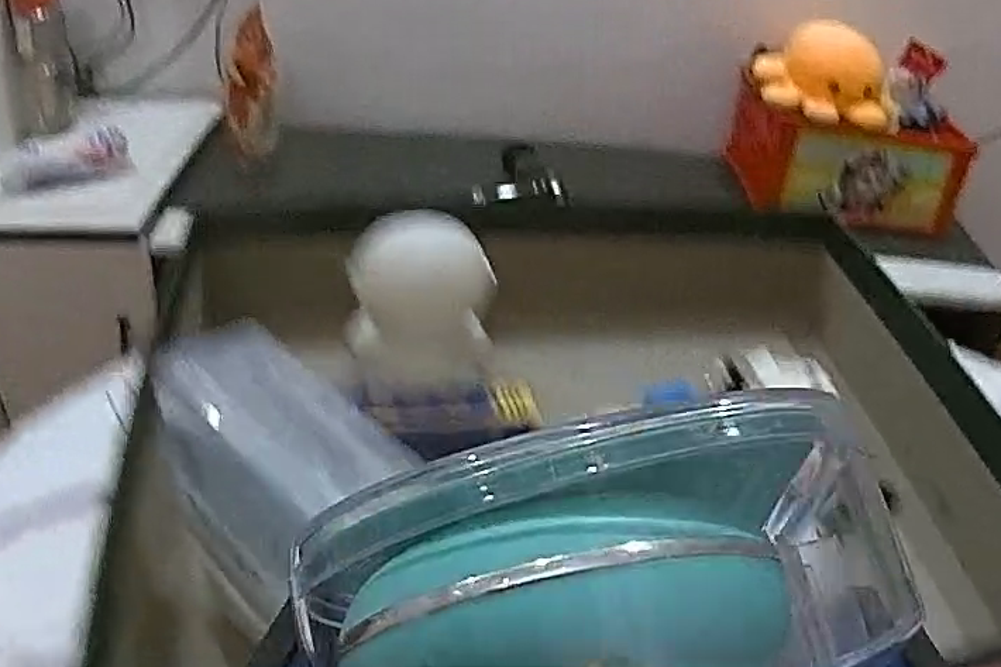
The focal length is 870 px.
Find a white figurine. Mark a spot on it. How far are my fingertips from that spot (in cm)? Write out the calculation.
Where the fingertips would meet: at (584, 598), depth ≈ 13.1 cm
White figurine: at (423, 279), depth ≈ 28.4 cm
Ahead = object depth − fingertip depth = 28.4 − 13.1 = 15.3 cm
Right of the fingertips ≈ -5.4 cm
Down from the fingertips ≈ -6.5 cm
Distance = √(ahead² + right² + down²) = √(15.3² + (-5.4)² + (-6.5)²) = 17.5 cm
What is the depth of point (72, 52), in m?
1.12
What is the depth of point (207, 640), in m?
0.23
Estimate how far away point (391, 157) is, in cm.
119.6
